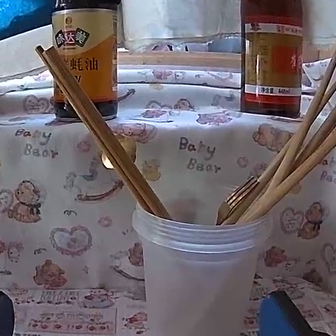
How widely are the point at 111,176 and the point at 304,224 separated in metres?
0.19

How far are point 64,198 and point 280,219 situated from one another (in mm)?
194

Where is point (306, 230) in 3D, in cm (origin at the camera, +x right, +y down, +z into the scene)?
(13.5, 5.8, 33.5)

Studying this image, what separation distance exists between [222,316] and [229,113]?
0.19 meters

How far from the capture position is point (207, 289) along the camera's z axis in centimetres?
22.4

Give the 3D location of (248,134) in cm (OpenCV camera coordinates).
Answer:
(6.8, -2.8, 30.5)

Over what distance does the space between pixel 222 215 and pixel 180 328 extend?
8.8cm

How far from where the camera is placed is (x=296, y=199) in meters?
0.33

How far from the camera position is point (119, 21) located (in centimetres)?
30.6

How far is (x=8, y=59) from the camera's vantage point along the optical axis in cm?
33.5

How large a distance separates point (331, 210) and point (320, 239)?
33 millimetres

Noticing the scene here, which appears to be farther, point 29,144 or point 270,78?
point 270,78

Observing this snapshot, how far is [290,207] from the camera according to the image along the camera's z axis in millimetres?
326

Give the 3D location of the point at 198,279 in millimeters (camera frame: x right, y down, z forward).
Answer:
(20, 69, 221)

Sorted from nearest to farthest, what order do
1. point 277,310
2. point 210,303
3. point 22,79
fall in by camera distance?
1. point 277,310
2. point 210,303
3. point 22,79

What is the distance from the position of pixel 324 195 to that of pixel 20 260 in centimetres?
28.7

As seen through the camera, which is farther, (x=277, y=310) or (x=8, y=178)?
(x=8, y=178)

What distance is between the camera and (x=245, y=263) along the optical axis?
22.5 centimetres

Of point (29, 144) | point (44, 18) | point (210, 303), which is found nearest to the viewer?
point (210, 303)

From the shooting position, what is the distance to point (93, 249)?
305 mm

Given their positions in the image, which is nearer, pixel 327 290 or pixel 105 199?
pixel 105 199

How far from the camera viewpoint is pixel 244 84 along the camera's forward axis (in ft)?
1.16

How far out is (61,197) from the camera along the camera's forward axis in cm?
28.9
